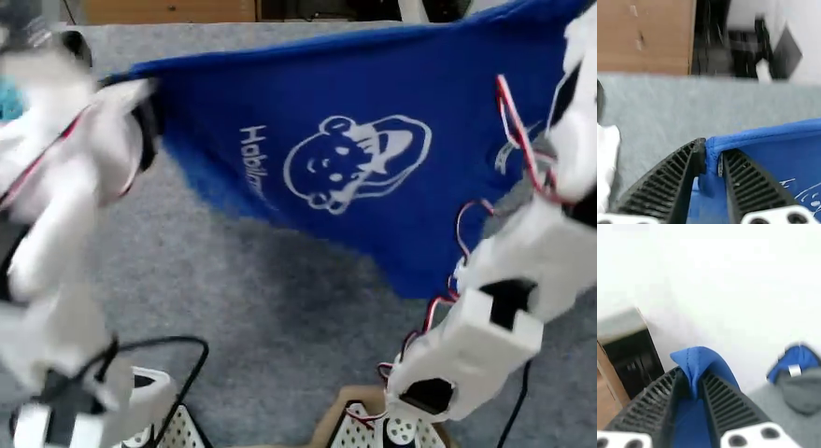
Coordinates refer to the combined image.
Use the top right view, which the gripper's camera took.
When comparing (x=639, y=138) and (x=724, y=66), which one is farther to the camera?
(x=724, y=66)

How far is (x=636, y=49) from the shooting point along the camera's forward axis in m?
1.197

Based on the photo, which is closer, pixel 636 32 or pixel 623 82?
pixel 623 82

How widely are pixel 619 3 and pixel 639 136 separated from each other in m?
0.783

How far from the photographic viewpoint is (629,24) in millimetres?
1097

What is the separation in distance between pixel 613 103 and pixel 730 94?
10.57 inches

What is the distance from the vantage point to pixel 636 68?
128.3 cm

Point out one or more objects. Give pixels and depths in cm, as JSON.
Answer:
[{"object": "wooden cabinet", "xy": [636, 25], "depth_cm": 110.5}]

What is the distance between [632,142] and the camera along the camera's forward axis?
47.7 centimetres

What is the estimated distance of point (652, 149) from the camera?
0.470 m

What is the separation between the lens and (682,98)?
22.16 inches

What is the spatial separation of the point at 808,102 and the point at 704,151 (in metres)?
0.532

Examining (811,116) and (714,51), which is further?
(714,51)

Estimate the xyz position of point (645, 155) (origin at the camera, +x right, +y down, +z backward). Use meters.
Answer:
(-0.119, 0.082, -0.462)

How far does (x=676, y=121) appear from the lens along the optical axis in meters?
0.518

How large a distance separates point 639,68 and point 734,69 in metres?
0.651

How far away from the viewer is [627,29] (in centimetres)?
111.5

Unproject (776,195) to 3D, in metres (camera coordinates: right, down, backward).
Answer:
(0.024, 0.030, -0.087)
